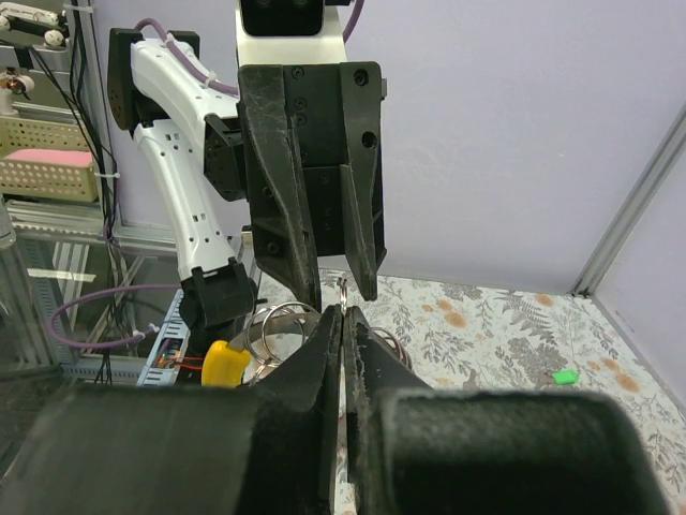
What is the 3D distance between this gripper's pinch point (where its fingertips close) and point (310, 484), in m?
0.094

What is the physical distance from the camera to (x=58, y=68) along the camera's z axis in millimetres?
639

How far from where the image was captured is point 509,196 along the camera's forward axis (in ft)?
2.716

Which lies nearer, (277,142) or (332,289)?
(277,142)

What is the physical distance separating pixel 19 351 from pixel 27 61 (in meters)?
0.608

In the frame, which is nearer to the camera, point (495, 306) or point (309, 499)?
point (309, 499)

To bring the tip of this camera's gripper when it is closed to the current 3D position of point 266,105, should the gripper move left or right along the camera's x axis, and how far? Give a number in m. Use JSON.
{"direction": "left", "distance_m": 0.037}

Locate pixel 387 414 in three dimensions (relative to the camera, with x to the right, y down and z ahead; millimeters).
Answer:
(3, 13, 35)

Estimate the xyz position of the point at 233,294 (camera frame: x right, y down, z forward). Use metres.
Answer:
(-0.143, 0.040, 0.527)

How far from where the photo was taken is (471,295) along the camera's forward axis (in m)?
0.836

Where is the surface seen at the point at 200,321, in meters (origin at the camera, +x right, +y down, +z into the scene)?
(-0.186, 0.075, 0.535)

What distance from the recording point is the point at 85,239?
0.783 meters

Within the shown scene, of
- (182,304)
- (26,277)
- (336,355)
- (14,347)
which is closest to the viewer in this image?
(336,355)

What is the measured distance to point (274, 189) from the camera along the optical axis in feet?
0.604

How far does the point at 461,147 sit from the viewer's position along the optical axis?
0.766 meters

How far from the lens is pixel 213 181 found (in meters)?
0.356

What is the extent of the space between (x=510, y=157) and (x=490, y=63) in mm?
176

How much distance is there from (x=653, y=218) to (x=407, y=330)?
1.761 feet

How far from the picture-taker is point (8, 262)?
0.707m

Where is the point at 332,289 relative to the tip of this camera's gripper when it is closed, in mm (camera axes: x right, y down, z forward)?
(-25, 31, 624)

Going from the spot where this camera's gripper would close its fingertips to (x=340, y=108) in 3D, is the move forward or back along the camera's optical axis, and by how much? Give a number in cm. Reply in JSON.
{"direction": "forward", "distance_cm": 6.3}

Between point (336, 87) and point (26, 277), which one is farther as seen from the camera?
point (26, 277)

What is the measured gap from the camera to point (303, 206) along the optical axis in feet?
0.596

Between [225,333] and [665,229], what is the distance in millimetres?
803

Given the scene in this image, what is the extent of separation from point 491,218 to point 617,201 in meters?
0.258

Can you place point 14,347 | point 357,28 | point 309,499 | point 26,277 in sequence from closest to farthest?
point 309,499 < point 357,28 < point 26,277 < point 14,347

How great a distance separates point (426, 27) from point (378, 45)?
0.077 m
